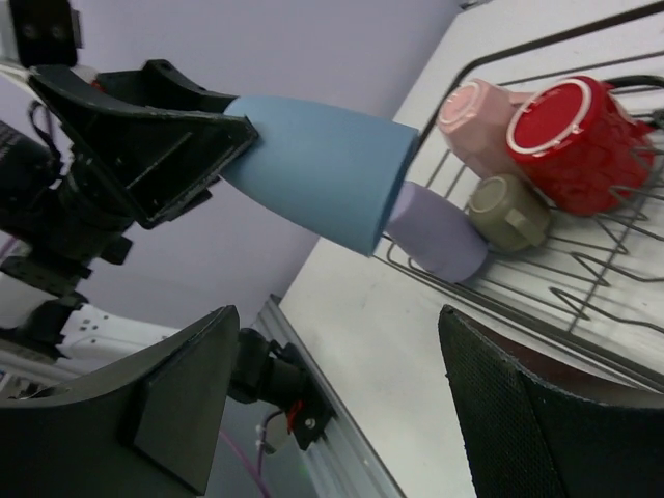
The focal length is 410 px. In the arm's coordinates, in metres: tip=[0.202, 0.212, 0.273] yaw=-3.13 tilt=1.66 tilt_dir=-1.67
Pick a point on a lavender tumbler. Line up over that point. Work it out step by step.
Lavender tumbler: at (441, 241)
Going straight down, the gripper lands at: (643, 474)
Offset right in the picture ~ -0.048 m
Offset up in the picture ~ 0.210 m
Picture right, in the arm's axes = (cos(yaw), sin(yaw)) = (cos(-3.13), sin(-3.13)) = (-1.000, -0.012)
Picture up, in the arm's axes = (-sin(yaw), cos(yaw)) = (0.012, -1.000)
Move = offset right * picture right + offset up * picture up = -0.048 * (-1.000, -0.012) + 0.210 * (0.012, -1.000) = (0.051, -0.209) m
Target = tip + move = (0.202, 0.212) + (0.051, -0.209) = (0.253, 0.003) m
Length of the move = sqrt(0.051**2 + (-0.209)**2) = 0.215 m
Lined up before moving (within 0.02 m)? 0.215 >= 0.02, so no
